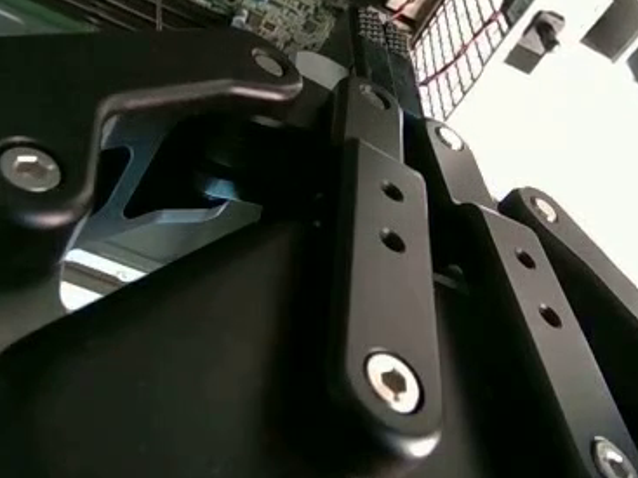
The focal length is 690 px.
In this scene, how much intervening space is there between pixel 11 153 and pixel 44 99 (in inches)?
0.45

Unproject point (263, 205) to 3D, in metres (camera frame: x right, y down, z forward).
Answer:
(-0.010, -0.006, 0.119)

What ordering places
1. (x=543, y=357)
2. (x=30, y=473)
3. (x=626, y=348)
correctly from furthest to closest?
(x=626, y=348), (x=543, y=357), (x=30, y=473)

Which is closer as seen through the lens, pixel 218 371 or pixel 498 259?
pixel 218 371

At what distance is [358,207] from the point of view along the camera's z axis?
9.1 cm

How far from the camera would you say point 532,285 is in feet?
0.321

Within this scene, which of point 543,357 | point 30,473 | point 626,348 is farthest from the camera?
point 626,348

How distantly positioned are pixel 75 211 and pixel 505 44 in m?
0.153

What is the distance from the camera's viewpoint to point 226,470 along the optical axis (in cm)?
6.3

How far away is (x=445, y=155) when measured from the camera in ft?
0.414

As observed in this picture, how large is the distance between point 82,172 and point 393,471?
0.150 feet

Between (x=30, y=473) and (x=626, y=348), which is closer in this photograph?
(x=30, y=473)

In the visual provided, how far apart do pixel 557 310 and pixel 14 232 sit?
0.069 metres

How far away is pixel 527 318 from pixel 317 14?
11.35 inches

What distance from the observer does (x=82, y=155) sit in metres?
0.079

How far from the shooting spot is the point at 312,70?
0.442 feet

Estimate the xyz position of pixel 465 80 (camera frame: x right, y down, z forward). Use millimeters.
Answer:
(47, -51, 220)

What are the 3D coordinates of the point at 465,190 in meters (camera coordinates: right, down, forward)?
(0.025, -0.009, 0.120)

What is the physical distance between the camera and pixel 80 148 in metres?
0.079

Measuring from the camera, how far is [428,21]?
0.309 m

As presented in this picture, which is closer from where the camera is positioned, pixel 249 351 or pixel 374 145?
pixel 249 351

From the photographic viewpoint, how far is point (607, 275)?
11.8cm

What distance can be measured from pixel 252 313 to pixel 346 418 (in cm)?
1.8
